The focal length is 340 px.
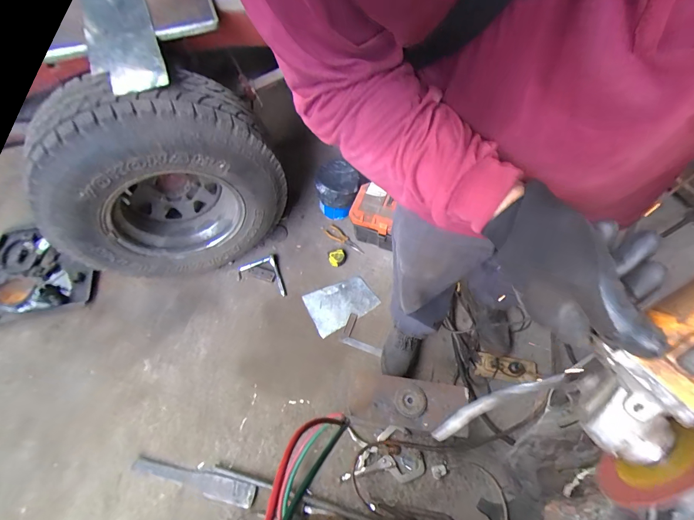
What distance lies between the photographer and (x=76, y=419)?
1094 mm

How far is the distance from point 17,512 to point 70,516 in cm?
19.3

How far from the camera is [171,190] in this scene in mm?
1254

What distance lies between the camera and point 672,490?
22.2 cm

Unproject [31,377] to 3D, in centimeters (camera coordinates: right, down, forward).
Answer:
(-104.6, 39.1, 113.1)

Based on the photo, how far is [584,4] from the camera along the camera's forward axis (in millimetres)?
187

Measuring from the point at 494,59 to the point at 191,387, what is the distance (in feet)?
4.287

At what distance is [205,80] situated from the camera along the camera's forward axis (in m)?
1.069

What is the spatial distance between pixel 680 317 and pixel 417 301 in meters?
0.549

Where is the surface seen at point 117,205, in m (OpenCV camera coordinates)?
(-0.691, -0.165, 1.023)

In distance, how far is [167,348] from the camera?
1.276 metres

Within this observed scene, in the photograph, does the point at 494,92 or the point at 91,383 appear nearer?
the point at 494,92

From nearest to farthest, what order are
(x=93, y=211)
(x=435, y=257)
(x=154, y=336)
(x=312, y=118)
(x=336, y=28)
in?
(x=336, y=28) < (x=312, y=118) < (x=435, y=257) < (x=93, y=211) < (x=154, y=336)

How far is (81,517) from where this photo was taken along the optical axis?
39.12 inches

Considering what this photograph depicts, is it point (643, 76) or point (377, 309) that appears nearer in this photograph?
point (643, 76)

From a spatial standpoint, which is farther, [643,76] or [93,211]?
[93,211]

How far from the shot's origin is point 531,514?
1002mm

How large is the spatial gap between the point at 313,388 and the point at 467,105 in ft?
3.568

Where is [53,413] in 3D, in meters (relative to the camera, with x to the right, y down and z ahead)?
(-0.924, 0.483, 1.071)

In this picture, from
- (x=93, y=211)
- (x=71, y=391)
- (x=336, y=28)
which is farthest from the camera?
(x=71, y=391)

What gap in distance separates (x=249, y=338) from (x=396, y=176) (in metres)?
1.126

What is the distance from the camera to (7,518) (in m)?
0.999

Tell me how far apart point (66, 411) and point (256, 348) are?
0.606m
